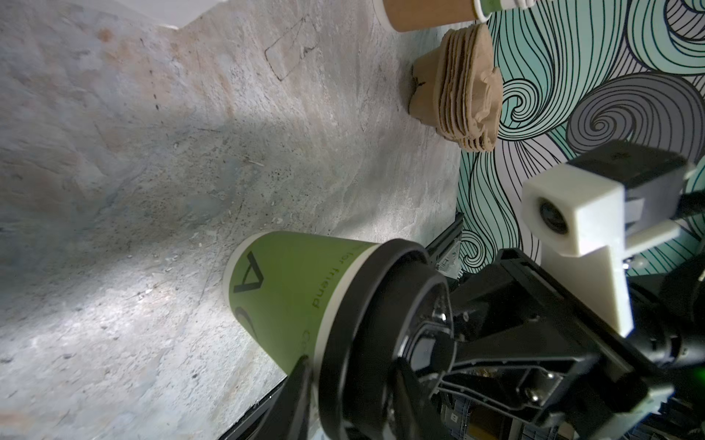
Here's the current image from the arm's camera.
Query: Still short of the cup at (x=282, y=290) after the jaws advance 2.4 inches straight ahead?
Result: no
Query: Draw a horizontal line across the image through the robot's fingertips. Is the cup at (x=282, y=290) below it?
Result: no
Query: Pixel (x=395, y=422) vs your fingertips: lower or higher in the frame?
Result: lower
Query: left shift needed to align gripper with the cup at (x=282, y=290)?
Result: yes
